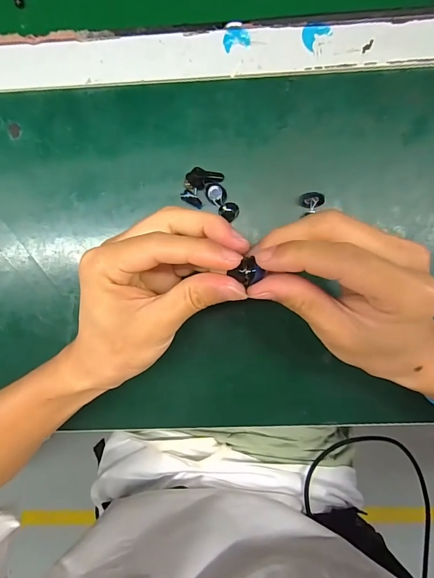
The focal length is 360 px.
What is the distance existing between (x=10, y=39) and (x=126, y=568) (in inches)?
17.65

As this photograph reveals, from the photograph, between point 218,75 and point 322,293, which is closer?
point 322,293

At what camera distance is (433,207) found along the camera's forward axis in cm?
30.7

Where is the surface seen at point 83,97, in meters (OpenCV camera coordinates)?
(-0.115, -0.166, 0.305)

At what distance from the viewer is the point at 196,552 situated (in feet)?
1.014

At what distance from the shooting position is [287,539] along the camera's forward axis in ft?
1.130

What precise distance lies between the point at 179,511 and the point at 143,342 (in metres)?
0.243

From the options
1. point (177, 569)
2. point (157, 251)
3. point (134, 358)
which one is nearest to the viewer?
point (157, 251)

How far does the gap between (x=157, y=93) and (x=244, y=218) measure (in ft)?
0.422

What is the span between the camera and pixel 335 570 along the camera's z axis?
11.31 inches

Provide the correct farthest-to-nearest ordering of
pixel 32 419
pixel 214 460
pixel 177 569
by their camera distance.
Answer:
1. pixel 214 460
2. pixel 177 569
3. pixel 32 419

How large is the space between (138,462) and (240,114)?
41.8 centimetres

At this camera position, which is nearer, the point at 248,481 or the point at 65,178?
the point at 65,178

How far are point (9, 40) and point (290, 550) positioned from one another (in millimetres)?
503

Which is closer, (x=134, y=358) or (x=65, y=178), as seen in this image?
(x=134, y=358)

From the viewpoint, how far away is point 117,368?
22.0 centimetres

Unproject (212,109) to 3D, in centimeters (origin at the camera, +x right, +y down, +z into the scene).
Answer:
(-0.4, -15.2, 30.2)

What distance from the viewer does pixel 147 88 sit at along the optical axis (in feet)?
0.983

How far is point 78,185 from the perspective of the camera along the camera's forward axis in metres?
0.308

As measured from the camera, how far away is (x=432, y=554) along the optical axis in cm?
50.4

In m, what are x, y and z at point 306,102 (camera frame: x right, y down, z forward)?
(0.075, -0.156, 0.302)

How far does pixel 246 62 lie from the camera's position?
30.1 centimetres

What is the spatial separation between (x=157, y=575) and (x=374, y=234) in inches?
11.29
